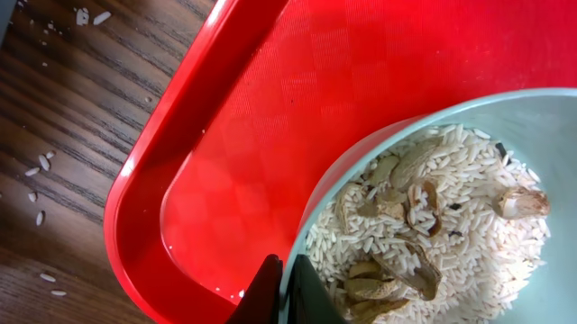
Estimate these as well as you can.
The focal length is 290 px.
In camera coordinates, the point at (41, 118) has a depth of 107 mm.
Looking through the camera, the red tray seen at (297, 107) is about 108 mm away.
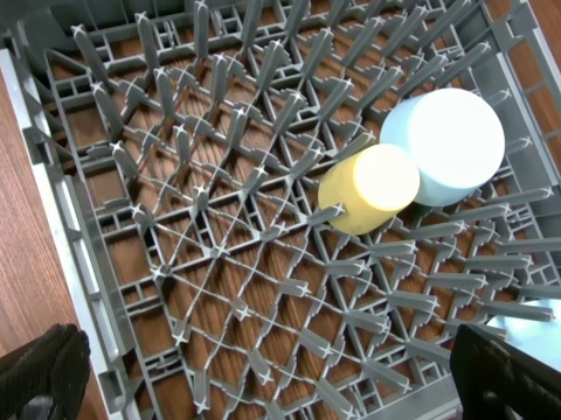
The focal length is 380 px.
In camera coordinates, the yellow cup seen at (371, 186) has a depth of 310 mm.
Looking through the camera, the overturned light blue bowl seen at (451, 142) is about 351 mm away.
